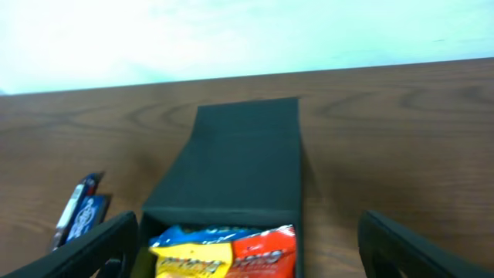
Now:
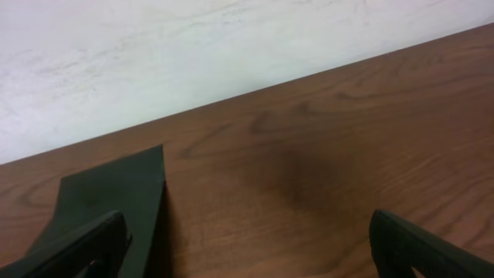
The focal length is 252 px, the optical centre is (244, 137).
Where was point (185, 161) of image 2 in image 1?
[321, 118]
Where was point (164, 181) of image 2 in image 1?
[298, 132]
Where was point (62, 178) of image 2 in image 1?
[198, 107]
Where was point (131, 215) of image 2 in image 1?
[271, 153]
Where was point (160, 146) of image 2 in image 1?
[296, 98]
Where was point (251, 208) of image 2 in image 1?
[393, 181]
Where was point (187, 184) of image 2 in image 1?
[323, 141]
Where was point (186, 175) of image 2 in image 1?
[322, 132]
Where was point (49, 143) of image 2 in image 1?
[189, 74]
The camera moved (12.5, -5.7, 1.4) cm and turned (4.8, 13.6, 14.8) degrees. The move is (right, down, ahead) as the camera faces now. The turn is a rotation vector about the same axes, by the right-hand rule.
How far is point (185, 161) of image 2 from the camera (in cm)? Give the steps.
Match in image 1: (321, 118)
Lens distortion: small
Without the rotation = (321, 118) rotated by (-4.8, -13.6, -14.8) degrees = (255, 129)
Shift in x = 255 - 185 = 70 px
Pixels from centre = 255 - 244 = 11 px
Depth = (focal length · move right - pixels from centre · move ahead) / shift = (252 · 12.5 - 11 · 1.4) / 70 = (3150 - 15.4) / 70 = 3134.6 / 70 = 44.8 cm
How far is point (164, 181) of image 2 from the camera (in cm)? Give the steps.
Match in image 1: (298, 132)
Lens distortion: small
Without the rotation = (298, 132) rotated by (-4.8, -13.6, -14.8) degrees = (238, 147)
Shift in x = 238 - 164 = 74 px
Pixels from centre = 238 - 244 = -6 px
Depth = (focal length · move right - pixels from centre · move ahead) / shift = (252 · 12.5 - (-6) · 1.4) / 74 = (3150 - (-8.4)) / 74 = 3158.4 / 74 = 42.7 cm
